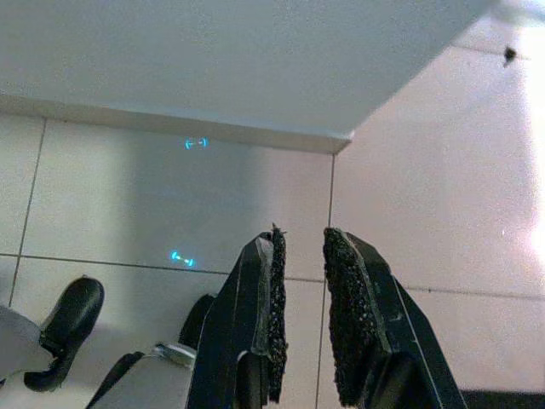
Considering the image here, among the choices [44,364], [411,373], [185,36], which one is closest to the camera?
[411,373]

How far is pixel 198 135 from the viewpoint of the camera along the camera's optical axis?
2.221 ft

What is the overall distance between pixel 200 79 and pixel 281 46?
0.467 feet

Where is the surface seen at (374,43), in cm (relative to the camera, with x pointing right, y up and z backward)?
(11.5, 17.7, -39.1)

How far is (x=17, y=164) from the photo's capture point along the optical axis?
641 mm

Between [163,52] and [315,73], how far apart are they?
0.197m

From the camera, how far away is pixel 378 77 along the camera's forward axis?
455 mm

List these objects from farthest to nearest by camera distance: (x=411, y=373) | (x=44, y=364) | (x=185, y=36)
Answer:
(x=44, y=364), (x=185, y=36), (x=411, y=373)

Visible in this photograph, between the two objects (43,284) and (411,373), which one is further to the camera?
(43,284)

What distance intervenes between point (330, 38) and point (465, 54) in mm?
612

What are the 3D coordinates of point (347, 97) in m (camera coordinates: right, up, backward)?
(0.110, 0.151, -0.511)

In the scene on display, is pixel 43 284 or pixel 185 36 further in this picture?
pixel 43 284

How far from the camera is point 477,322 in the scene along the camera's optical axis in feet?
2.391

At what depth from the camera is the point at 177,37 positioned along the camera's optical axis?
1.334ft

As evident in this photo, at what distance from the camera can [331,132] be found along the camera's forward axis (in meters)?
0.639

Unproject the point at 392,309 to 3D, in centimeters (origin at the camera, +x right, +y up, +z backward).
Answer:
(2.5, -2.3, -7.3)

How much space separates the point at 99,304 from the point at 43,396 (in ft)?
0.566

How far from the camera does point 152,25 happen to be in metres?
0.390

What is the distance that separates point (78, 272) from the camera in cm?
63.3

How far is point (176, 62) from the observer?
1.495ft

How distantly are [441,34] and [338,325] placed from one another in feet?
1.272

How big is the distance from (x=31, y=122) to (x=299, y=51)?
548 millimetres
